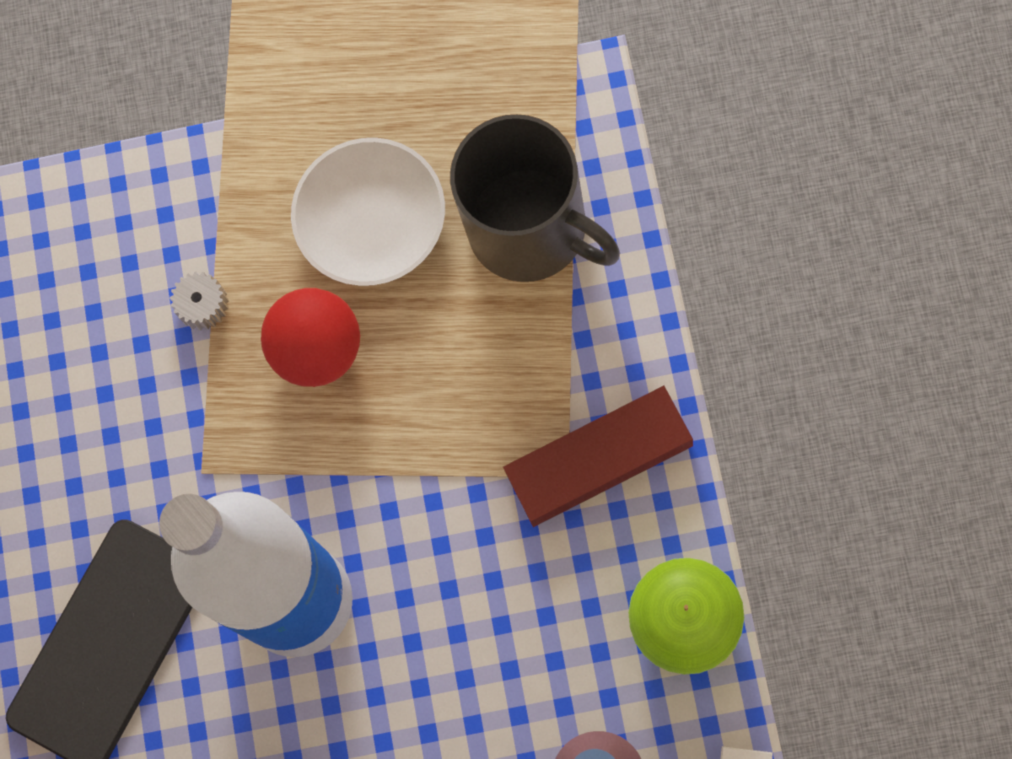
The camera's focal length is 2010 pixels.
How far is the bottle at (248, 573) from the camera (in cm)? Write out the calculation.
Physical size ≈ 7.3 cm
Edges: (209, 617), (295, 522)
Apparent size = √((295 − 209)² + (617 − 522)²) = 128 px
Distance = focal length × physical size ÷ apparent size = 2010 × 7.3 ÷ 128 = 114.6 cm
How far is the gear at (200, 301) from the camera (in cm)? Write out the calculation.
Physical size ≈ 3.9 cm
Edges: (180, 281), (220, 321)
Apparent size = √((220 − 180)² + (321 − 281)²) = 57 px
Distance = focal length × physical size ÷ apparent size = 2010 × 3.9 ÷ 57 = 137.5 cm
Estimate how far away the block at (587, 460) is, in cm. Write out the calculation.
Physical size ≈ 12.0 cm
Edges: (518, 496), (680, 414)
Apparent size = √((680 − 518)² + (496 − 414)²) = 182 px
Distance = focal length × physical size ÷ apparent size = 2010 × 12.0 ÷ 182 = 132.5 cm
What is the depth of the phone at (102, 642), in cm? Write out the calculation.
Physical size ≈ 7.7 cm
Edges: (59, 618), (156, 672)
Apparent size = √((156 − 59)² + (672 − 618)²) = 111 px
Distance = focal length × physical size ÷ apparent size = 2010 × 7.7 ÷ 111 = 139.4 cm
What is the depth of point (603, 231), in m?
1.297
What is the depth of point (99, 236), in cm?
141.9
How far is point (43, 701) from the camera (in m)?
1.334
